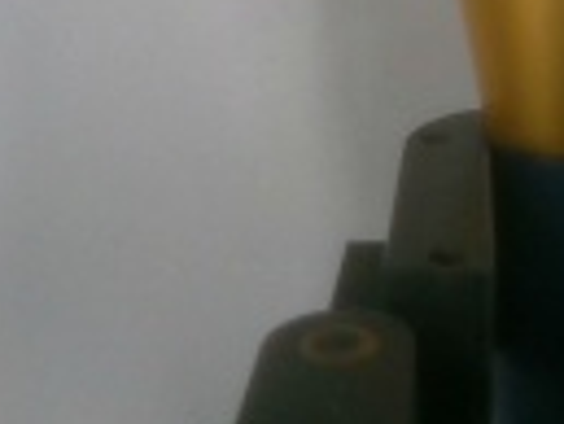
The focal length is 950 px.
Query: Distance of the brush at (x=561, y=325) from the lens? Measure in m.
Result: Approximately 0.088 meters.
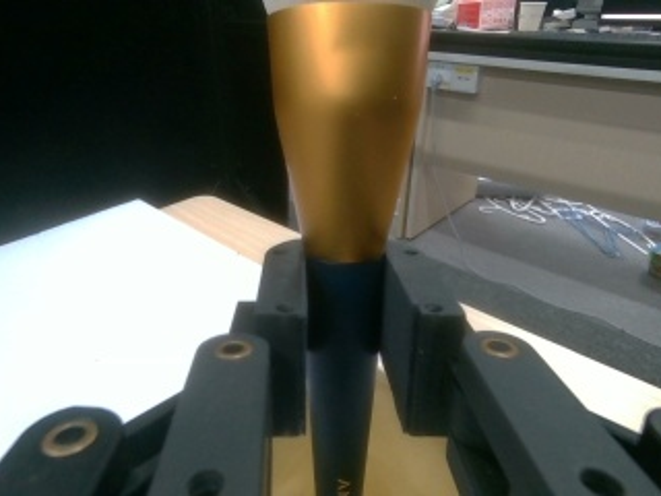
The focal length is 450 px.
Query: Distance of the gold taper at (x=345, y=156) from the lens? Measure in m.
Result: Approximately 0.077 meters.
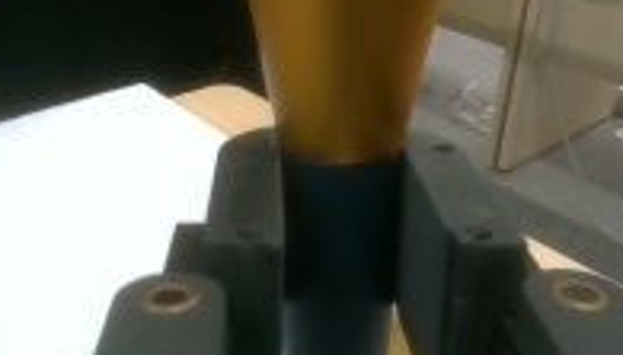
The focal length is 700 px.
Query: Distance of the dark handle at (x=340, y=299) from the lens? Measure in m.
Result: Approximately 0.091 meters.
